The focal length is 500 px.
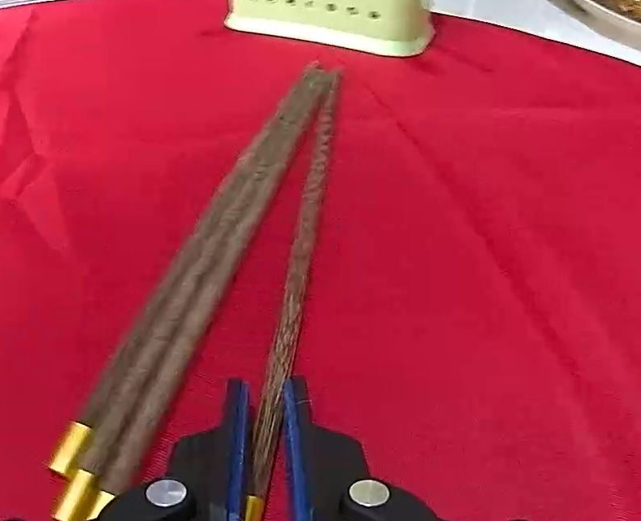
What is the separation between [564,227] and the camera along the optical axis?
0.631ft

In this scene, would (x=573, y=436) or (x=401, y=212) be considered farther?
(x=401, y=212)

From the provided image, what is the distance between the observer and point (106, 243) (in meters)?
0.173

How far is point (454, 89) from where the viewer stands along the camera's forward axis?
0.273m

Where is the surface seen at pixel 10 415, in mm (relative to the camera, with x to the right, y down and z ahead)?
(-90, 46, 122)

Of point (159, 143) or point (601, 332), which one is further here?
point (159, 143)

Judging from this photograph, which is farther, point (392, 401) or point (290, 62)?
point (290, 62)

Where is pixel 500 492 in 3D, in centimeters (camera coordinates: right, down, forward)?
(4.9, 6.1, 11.7)

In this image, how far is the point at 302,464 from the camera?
8.3 centimetres

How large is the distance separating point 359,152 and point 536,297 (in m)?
0.100

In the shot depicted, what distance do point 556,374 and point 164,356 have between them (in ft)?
0.396

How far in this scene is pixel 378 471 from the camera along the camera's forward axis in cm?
12.1

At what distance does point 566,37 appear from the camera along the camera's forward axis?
38.8cm

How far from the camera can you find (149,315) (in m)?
0.149

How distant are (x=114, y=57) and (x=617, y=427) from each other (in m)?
0.340

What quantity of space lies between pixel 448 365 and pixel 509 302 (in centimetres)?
3.6

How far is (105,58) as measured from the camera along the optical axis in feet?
0.970

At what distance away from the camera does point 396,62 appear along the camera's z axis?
295 mm

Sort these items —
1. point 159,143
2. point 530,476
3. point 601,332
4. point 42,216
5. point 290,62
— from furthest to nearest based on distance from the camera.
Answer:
point 290,62, point 159,143, point 42,216, point 601,332, point 530,476

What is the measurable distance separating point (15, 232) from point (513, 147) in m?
0.231

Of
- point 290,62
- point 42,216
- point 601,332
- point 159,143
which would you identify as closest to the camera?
point 601,332

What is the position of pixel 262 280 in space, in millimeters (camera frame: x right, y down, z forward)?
(-19, 7, 165)
